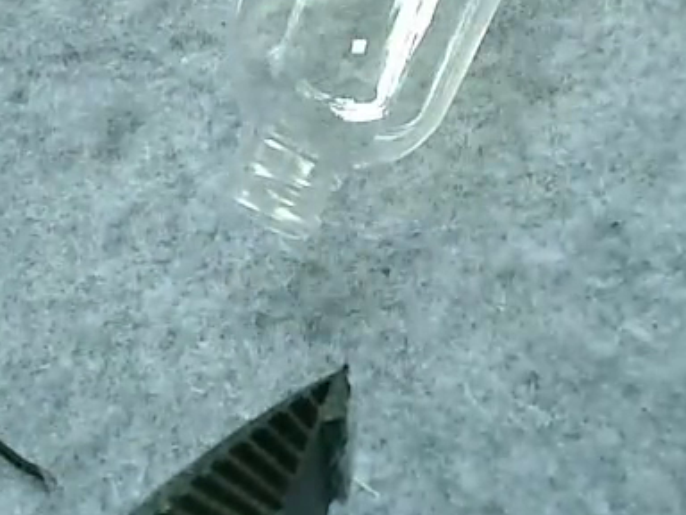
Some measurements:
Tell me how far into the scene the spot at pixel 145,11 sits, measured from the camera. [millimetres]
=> From the lens, the spot at pixel 145,11 is about 192 millimetres away.
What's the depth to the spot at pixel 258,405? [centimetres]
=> In camera coordinates, the spot at pixel 258,405 has a depth of 15.4 centimetres.
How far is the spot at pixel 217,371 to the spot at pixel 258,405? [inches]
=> Measured in 3D, the distance from the spot at pixel 217,371 to the spot at pixel 258,405 is 0.5 inches.
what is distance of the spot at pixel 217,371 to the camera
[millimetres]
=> In this image, the depth of the spot at pixel 217,371 is roughly 159 millimetres.
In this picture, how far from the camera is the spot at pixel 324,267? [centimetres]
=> The spot at pixel 324,267 has a depth from the camera of 15.8 centimetres.
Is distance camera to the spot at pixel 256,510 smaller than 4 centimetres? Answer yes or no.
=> No
